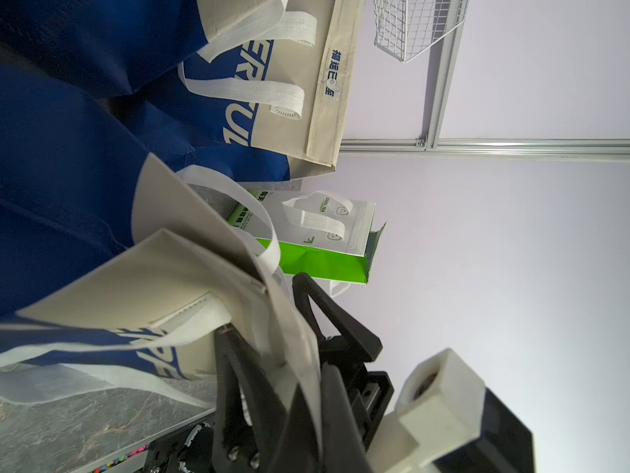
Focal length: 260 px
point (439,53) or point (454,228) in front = Point (439,53).
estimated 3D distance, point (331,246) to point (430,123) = 509 millimeters.
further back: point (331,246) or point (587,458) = Point (587,458).
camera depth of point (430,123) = 719 millimeters.
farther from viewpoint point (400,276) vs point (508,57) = Point (400,276).
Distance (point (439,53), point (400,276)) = 517 millimeters.
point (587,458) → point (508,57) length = 824 millimeters.
